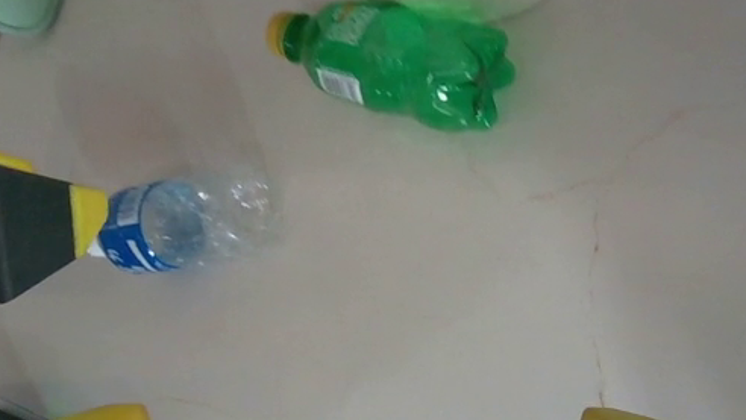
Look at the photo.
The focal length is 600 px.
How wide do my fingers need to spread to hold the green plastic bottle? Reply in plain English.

Just about 57 mm.

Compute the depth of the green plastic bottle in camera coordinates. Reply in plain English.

Estimated at 316 mm.

